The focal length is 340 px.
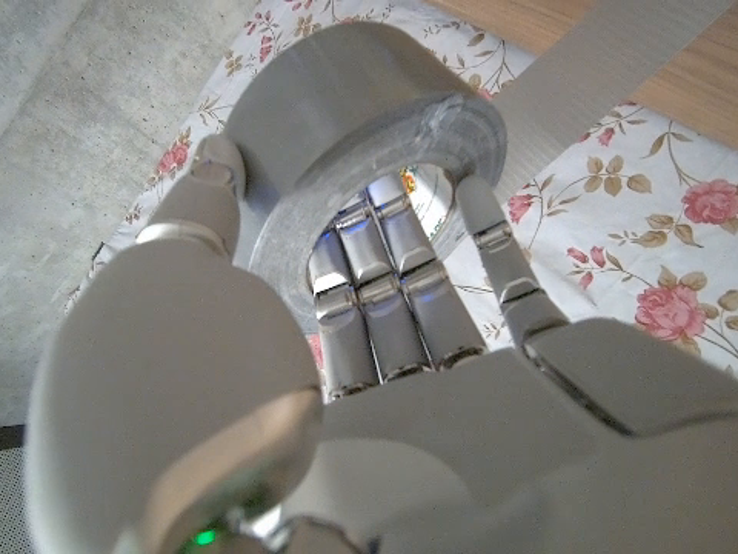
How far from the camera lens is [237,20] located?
0.845 meters

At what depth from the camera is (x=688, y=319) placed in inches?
14.33

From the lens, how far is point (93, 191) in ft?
2.715

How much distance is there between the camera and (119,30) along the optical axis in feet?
2.282

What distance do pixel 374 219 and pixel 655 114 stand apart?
47.0 cm

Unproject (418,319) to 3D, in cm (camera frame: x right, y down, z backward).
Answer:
(1.5, 1.3, -11.0)

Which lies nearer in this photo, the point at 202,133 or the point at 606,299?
the point at 606,299

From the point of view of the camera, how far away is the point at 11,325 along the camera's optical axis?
87.5cm

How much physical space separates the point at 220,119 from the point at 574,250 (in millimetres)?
689

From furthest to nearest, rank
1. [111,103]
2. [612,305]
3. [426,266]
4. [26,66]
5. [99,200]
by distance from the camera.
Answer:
[99,200]
[111,103]
[26,66]
[612,305]
[426,266]

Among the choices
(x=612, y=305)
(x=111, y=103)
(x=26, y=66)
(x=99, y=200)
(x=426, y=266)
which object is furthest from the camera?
(x=99, y=200)

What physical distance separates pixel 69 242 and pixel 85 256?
5.5cm

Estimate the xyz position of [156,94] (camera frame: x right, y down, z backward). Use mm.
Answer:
(-523, -409, -808)

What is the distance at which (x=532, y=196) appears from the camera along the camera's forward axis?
44.5 centimetres

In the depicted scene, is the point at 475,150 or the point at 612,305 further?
the point at 612,305

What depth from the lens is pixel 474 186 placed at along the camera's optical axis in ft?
0.415

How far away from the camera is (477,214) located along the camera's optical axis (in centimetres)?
12.4

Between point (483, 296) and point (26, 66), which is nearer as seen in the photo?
point (483, 296)

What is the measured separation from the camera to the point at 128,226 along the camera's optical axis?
28.77 inches

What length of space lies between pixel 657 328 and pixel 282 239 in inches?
16.29

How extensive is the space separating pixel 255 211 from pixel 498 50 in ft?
1.782

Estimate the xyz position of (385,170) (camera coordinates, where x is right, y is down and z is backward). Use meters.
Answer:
(0.004, -0.030, -0.108)

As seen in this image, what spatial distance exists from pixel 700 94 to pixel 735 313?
7.95 inches
